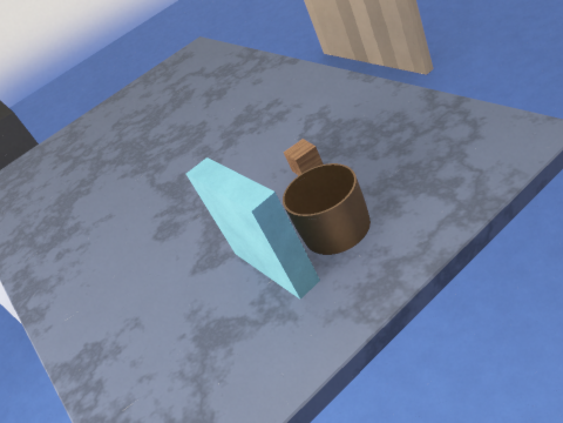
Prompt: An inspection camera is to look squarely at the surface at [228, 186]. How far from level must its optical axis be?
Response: 90 deg.

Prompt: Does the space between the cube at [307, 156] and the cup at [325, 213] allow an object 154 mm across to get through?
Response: No.

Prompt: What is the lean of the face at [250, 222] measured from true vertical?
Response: 0 deg.

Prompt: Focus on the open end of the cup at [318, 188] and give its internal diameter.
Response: 88 mm.

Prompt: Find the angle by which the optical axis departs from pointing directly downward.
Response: 54 deg.

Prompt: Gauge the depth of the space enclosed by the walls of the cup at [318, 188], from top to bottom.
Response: 65 mm.

